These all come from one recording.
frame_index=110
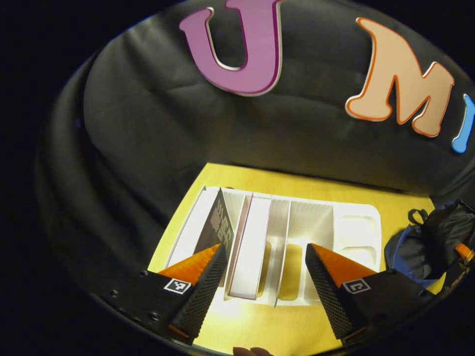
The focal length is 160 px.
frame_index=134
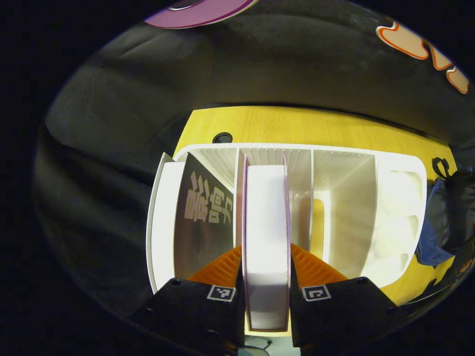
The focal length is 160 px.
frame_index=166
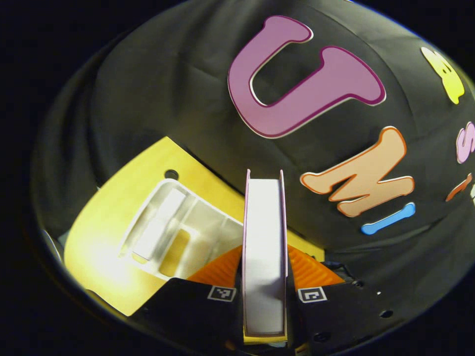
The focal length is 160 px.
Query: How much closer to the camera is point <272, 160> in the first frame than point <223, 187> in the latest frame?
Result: 0.148 m.
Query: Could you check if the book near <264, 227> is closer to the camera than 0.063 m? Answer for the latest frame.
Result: Nope.
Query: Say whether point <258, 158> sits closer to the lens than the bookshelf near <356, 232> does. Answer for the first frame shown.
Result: Nope.
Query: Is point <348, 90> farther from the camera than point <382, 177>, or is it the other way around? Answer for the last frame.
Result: Point <382, 177>.
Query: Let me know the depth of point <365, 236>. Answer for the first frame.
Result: ~0.181 m.
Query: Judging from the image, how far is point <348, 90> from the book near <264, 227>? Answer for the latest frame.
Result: ~0.236 m.
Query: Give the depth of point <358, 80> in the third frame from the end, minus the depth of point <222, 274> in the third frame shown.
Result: 0.092 m.
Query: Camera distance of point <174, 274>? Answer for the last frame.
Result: ~0.340 m.
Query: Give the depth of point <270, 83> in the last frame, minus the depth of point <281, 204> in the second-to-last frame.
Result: 0.155 m.
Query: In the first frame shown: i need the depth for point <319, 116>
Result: ~0.298 m.
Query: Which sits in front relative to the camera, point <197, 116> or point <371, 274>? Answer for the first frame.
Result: Point <371, 274>.
